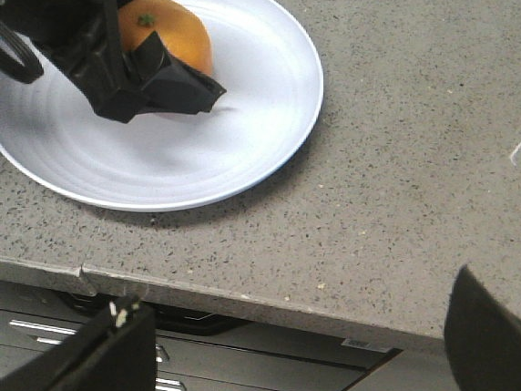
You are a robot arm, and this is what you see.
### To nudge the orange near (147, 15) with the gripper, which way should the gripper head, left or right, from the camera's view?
left

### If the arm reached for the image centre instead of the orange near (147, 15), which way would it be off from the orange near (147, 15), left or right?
right

